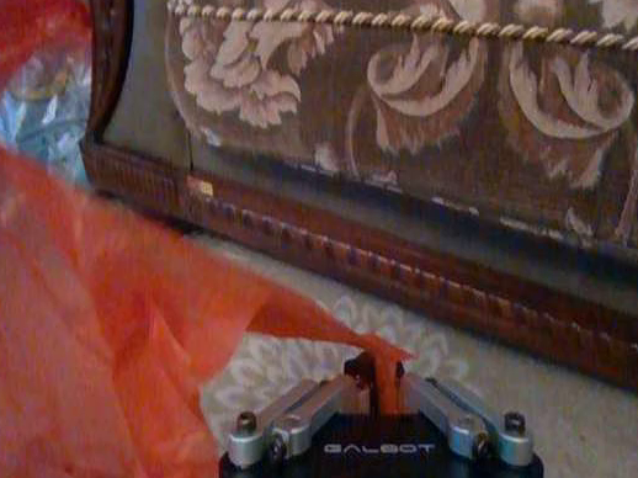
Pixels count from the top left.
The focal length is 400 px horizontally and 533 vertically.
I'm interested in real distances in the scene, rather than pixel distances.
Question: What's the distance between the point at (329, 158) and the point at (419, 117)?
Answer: 12.8 cm

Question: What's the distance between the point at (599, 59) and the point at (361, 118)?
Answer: 26.0 cm

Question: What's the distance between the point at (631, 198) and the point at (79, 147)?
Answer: 94.3 cm

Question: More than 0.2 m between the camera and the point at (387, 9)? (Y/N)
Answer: Y

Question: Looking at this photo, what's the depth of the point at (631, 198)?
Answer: 40.2 cm

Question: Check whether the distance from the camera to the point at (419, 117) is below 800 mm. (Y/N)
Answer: Y

